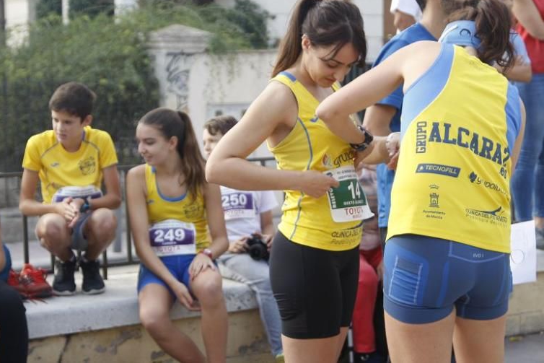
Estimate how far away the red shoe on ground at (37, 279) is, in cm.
896.3
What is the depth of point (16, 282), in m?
8.841
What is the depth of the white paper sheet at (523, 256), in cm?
706.3
